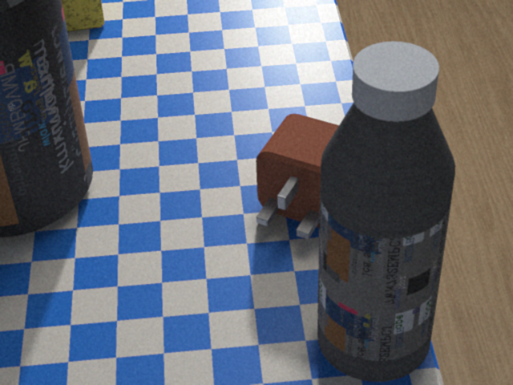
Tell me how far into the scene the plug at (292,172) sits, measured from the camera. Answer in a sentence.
The plug at (292,172) sits about 47.7 centimetres away.
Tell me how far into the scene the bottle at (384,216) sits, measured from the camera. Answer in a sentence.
The bottle at (384,216) sits about 35.9 centimetres away.
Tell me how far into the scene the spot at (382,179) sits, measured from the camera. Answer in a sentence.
The spot at (382,179) sits about 35.3 centimetres away.
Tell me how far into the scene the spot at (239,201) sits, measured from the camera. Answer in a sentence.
The spot at (239,201) sits about 51.3 centimetres away.
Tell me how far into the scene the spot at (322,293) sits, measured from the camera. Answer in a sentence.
The spot at (322,293) sits about 41.3 centimetres away.
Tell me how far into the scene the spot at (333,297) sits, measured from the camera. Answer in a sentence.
The spot at (333,297) sits about 40.4 centimetres away.
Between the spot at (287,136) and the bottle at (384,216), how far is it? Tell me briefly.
Estimated: 13.7 centimetres.
